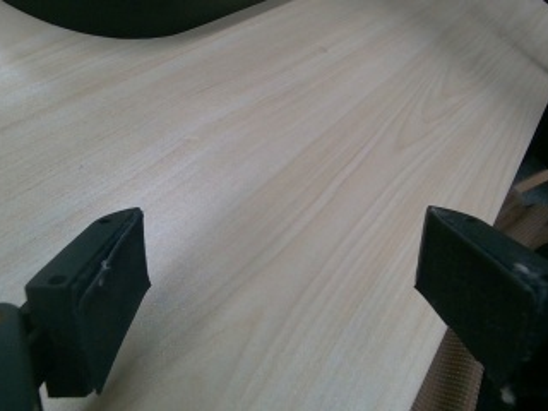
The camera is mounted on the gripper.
### Which is more close to camera, the surface at (148,134) or the surface at (470,95)?
surface at (148,134)

### Report the depth value at the surface at (333,218). Report lengths in cm.
18.3

### Which is farther from the spot the photo was taken from, the surface at (519,338) or the surface at (362,124)?
surface at (362,124)

### How far is the surface at (403,194) from me, looking through this camera? Report lengths in cm.
21.1

### what depth is the surface at (201,291) at
Report lengths in cm.
14.0

